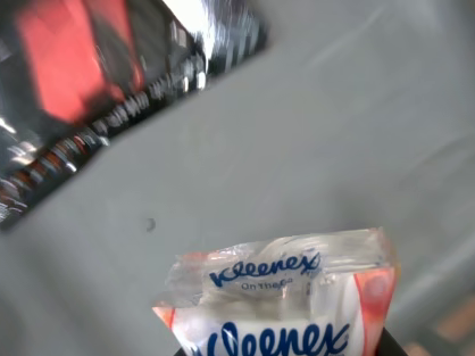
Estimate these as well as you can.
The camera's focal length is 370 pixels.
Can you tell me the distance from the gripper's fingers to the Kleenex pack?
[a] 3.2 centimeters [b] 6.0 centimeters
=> a
